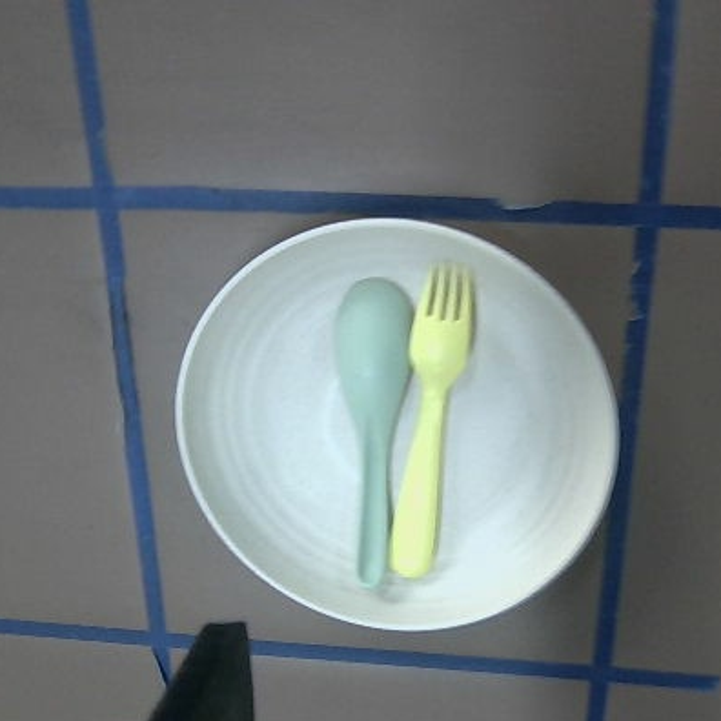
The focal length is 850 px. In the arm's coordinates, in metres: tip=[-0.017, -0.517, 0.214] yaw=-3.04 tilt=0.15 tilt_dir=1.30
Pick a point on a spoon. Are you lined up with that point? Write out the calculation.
Spoon: at (374, 319)
Where the gripper would land: (508, 337)
Error right in the picture ≈ -0.059 m
Error up in the picture ≈ 0.011 m
Picture right, in the arm's axes = (cos(yaw), sin(yaw)) = (cos(-3.04), sin(-3.04)) = (-0.995, -0.101)
Picture up, in the arm's axes = (-sin(yaw), cos(yaw)) = (0.101, -0.995)
Move = error right × picture right + error up × picture up = -0.059 × (-0.995, -0.101) + 0.011 × (0.101, -0.995) = (0.060, -0.005) m
New position = tip + move = (-0.017, -0.517) + (0.060, -0.005) = (0.043, -0.522) m
Distance to move = √(0.060² + (-0.005)²) = 0.060 m
Lined up (within 0.02 m)? 0.060 ≥ 0.02, so no
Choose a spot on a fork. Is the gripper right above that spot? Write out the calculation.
Fork: at (441, 328)
Where the gripper would land: (508, 337)
Error right in the picture ≈ -0.028 m
Error up in the picture ≈ 0.008 m
Picture right, in the arm's axes = (cos(yaw), sin(yaw)) = (cos(-3.04), sin(-3.04)) = (-0.995, -0.101)
Picture up, in the arm's axes = (-sin(yaw), cos(yaw)) = (0.101, -0.995)
Move = error right × picture right + error up × picture up = -0.028 × (-0.995, -0.101) + 0.008 × (0.101, -0.995) = (0.029, -0.005) m
New position = tip + move = (-0.017, -0.517) + (0.029, -0.005) = (0.012, -0.522) m
Distance to move = √(0.029² + (-0.005)²) = 0.029 m
Lined up (within 0.02 m)? 0.029 ≥ 0.02, so no
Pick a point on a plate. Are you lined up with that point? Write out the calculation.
Plate: at (268, 446)
Where the gripper would land: (508, 337)
Error right in the picture ≈ -0.115 m
Error up in the picture ≈ -0.054 m
Picture right, in the arm's axes = (cos(yaw), sin(yaw)) = (cos(-3.04), sin(-3.04)) = (-0.995, -0.101)
Picture up, in the arm's axes = (-sin(yaw), cos(yaw)) = (0.101, -0.995)
Move = error right × picture right + error up × picture up = -0.115 × (-0.995, -0.101) + (-0.054) × (0.101, -0.995) = (0.109, 0.065) m
New position = tip + move = (-0.017, -0.517) + (0.109, 0.065) = (0.092, -0.452) m
Distance to move = √(0.109² + 0.065²) = 0.127 m
Lined up (within 0.02 m)? 0.127 ≥ 0.02, so no
